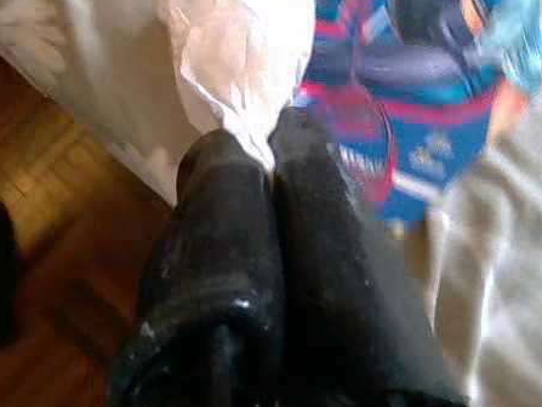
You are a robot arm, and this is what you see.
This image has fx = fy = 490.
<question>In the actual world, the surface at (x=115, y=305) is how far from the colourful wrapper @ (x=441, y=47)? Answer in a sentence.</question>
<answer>From the surface at (x=115, y=305) to the colourful wrapper @ (x=441, y=47) it is 55.7 cm.</answer>
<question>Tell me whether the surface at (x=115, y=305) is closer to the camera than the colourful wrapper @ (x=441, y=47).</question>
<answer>Nope</answer>
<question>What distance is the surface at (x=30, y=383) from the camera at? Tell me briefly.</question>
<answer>The surface at (x=30, y=383) is at a depth of 65.1 cm.</answer>
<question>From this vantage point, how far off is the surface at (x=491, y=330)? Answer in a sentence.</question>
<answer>In camera coordinates, the surface at (x=491, y=330) has a depth of 24.0 cm.</answer>
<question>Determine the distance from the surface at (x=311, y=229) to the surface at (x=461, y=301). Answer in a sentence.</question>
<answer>As the crow flies, the surface at (x=311, y=229) to the surface at (x=461, y=301) is 19.8 cm.</answer>
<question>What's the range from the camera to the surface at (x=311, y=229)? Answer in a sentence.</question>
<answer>The camera is separated from the surface at (x=311, y=229) by 6.1 cm.</answer>
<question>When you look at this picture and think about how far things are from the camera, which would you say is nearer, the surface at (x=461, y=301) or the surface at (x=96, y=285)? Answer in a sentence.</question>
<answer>From the camera's viewpoint, the closer of the surface at (x=461, y=301) and the surface at (x=96, y=285) is the surface at (x=461, y=301).</answer>
